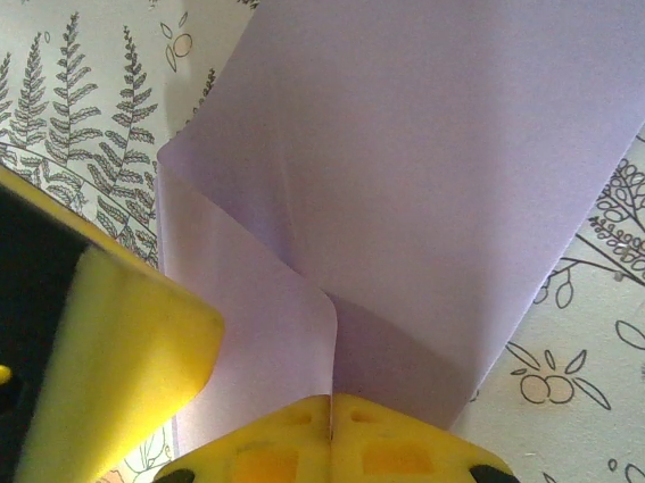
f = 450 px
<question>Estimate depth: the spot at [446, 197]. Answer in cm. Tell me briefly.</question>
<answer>Roughly 9.3 centimetres from the viewpoint.</answer>
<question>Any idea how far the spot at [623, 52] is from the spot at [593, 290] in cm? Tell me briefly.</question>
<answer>Somewhere around 4.5 centimetres.</answer>
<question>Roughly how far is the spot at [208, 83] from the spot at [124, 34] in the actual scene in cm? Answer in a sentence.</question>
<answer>It's about 4.4 centimetres.</answer>
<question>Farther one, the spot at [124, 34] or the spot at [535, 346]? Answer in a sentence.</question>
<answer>It would be the spot at [124, 34].</answer>
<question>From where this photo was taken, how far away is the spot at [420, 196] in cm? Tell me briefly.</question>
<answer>Around 9.5 centimetres.</answer>
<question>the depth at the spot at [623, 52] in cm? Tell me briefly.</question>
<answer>8.2 centimetres.</answer>
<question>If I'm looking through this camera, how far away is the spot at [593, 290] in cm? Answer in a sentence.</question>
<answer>The spot at [593, 290] sits about 7.9 centimetres away.</answer>
